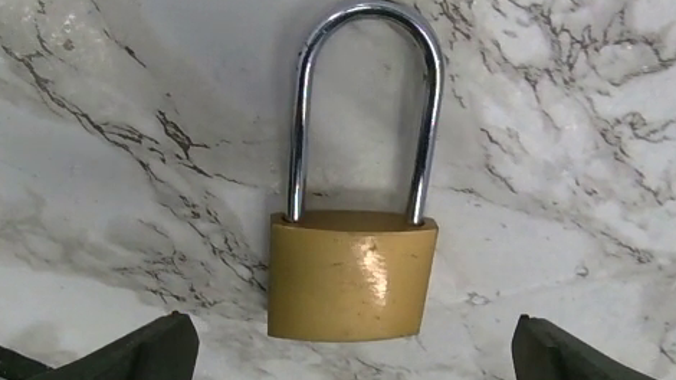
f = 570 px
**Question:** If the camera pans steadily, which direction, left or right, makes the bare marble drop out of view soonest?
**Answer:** Right

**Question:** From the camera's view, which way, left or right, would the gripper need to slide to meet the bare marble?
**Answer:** Left

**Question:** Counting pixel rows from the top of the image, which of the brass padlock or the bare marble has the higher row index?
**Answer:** The brass padlock

